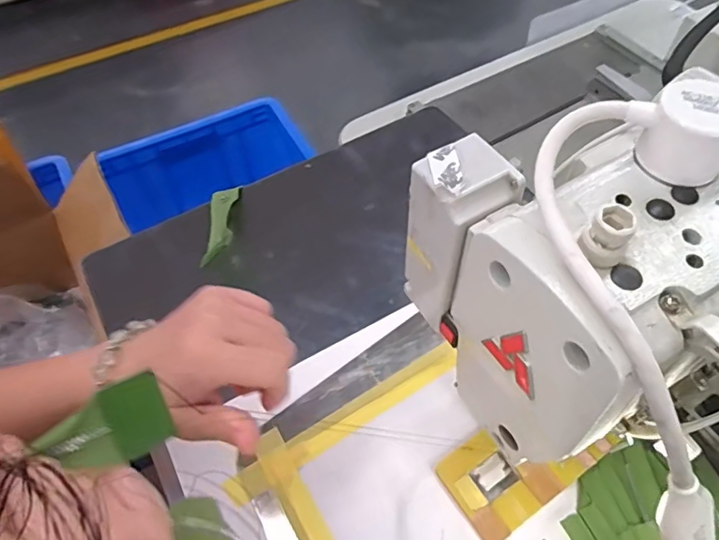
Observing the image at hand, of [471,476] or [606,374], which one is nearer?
[606,374]

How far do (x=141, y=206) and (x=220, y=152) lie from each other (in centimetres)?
17.8

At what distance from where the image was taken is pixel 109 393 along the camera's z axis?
0.807 ft

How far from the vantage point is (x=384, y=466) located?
43.5 cm

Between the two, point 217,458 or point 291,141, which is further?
point 291,141

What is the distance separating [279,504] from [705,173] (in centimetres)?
37.0

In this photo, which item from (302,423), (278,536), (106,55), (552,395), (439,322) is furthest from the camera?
(106,55)

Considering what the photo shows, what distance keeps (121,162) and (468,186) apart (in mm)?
845

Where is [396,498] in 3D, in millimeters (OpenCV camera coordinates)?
(29, 181, 426)

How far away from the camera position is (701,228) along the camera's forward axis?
0.786 ft

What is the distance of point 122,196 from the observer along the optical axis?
39.04 inches

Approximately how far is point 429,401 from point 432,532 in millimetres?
102

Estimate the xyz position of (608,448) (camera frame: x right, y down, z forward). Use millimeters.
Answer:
(198, 142, 422)

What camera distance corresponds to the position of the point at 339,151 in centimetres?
64.7

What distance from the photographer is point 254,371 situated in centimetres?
28.4

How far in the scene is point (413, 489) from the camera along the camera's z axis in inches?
16.78

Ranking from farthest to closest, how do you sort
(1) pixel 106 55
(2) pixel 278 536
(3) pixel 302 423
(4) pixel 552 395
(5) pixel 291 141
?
(1) pixel 106 55 → (5) pixel 291 141 → (3) pixel 302 423 → (2) pixel 278 536 → (4) pixel 552 395

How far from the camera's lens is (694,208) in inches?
9.63

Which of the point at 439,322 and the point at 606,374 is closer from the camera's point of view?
the point at 606,374

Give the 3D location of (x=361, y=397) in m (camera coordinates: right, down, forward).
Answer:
(0.002, 0.112, 0.470)

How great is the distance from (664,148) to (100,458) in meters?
0.295

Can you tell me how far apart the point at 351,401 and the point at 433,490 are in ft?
0.326

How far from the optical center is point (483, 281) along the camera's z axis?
0.267m
